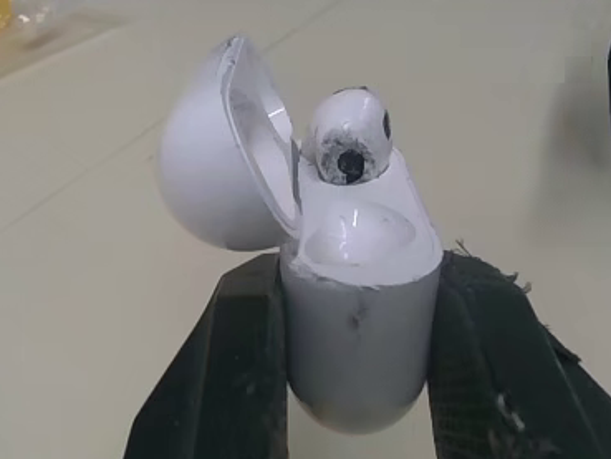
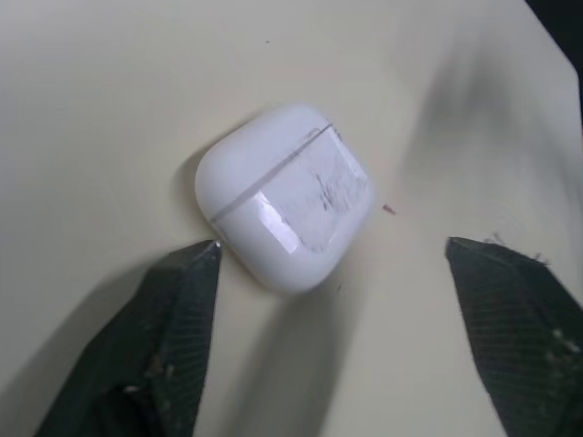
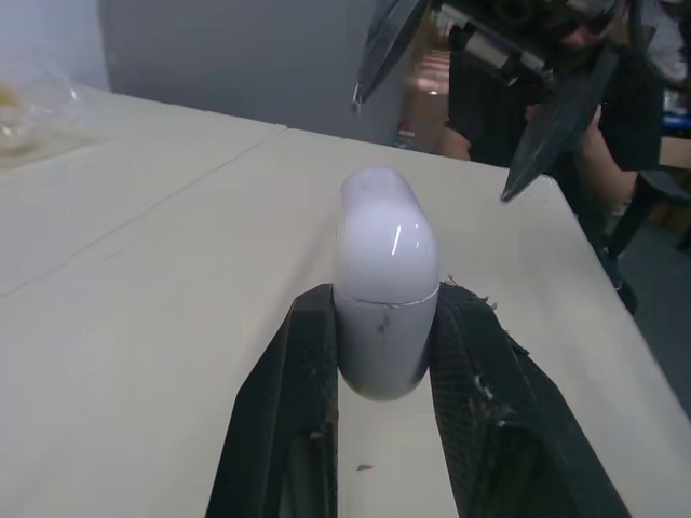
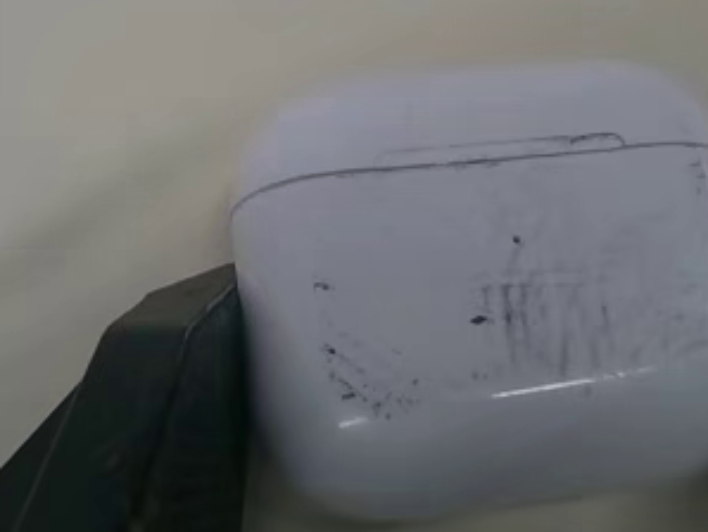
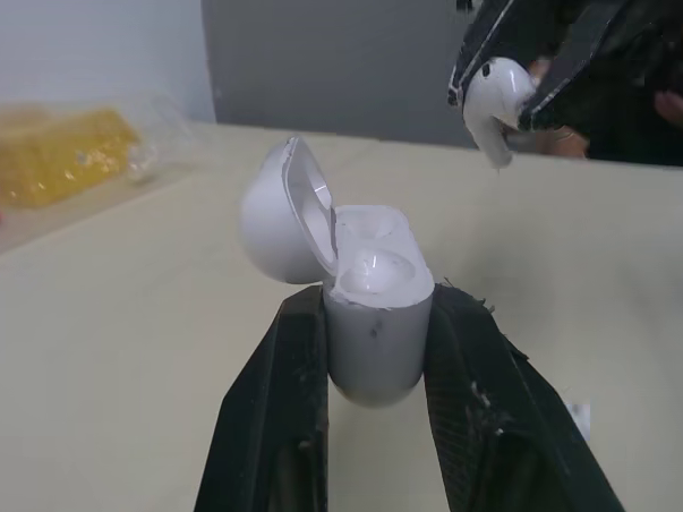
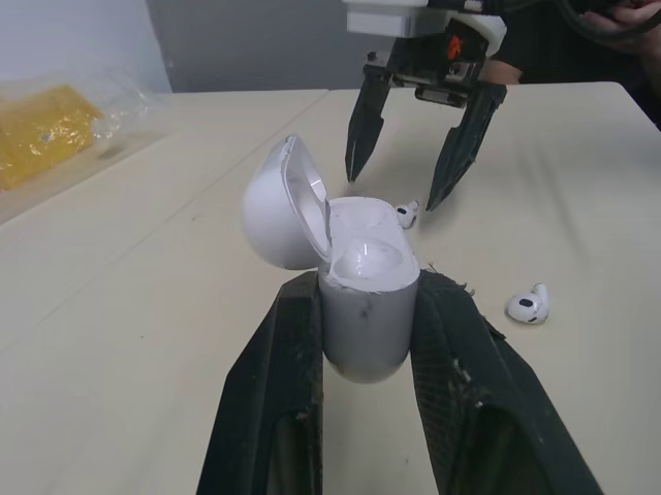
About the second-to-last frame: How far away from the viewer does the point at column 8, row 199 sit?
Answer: Approx. 0.409 meters
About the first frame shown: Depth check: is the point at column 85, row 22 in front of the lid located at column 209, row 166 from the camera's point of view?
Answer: No
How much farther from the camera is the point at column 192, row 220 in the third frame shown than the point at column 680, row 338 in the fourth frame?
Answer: 0.271 meters
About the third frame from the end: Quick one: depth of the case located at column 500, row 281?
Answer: Approx. 0.082 meters
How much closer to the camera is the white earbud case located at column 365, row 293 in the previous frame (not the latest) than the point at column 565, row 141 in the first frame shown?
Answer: 0.254 meters
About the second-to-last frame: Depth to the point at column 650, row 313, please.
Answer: Approx. 0.274 meters
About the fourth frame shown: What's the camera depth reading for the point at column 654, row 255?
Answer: Approx. 0.083 meters
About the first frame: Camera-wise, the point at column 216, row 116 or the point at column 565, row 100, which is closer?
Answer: The point at column 216, row 116
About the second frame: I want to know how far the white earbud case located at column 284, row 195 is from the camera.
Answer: Approx. 0.106 meters
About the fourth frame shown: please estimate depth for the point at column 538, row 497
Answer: Approx. 0.084 meters
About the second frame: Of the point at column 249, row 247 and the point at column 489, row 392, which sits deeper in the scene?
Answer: The point at column 249, row 247
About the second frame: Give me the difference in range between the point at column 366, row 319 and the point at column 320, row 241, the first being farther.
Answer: Approx. 0.023 meters
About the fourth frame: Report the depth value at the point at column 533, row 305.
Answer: Approx. 0.082 meters
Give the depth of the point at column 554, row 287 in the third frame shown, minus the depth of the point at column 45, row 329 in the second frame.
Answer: 0.245 meters
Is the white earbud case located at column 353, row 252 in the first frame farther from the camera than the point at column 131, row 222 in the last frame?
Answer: No
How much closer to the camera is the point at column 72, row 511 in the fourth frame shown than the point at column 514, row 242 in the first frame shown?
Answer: 0.202 meters
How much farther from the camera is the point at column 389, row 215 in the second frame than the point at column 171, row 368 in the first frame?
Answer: 0.085 meters
